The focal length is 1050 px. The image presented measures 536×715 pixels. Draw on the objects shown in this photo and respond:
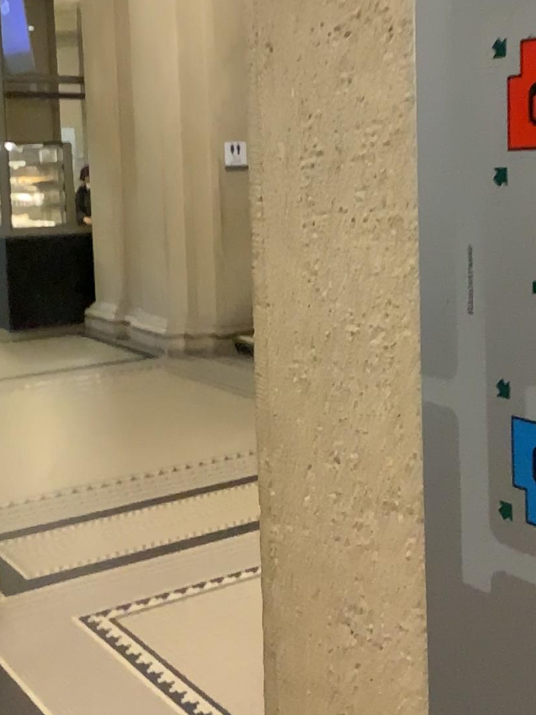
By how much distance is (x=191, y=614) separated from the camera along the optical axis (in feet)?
12.7

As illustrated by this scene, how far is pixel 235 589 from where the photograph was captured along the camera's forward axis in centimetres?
404

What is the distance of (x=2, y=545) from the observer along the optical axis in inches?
179

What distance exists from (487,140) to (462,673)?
0.98ft

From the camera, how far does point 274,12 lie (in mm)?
699

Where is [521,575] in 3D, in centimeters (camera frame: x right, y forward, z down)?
(13, 55, 11)

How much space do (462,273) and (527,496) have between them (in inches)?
4.7

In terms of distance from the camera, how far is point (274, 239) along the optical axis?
0.73 metres

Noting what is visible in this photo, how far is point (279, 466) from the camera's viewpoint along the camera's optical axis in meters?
0.76

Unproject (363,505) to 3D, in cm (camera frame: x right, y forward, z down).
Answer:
(6, 69, 10)

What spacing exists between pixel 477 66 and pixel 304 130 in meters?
0.17

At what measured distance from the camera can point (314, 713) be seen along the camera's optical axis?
78cm

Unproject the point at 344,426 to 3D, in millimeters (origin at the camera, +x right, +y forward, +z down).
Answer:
(50, 698, 45)

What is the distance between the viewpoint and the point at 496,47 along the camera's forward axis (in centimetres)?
52

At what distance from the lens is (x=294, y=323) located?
28.5 inches
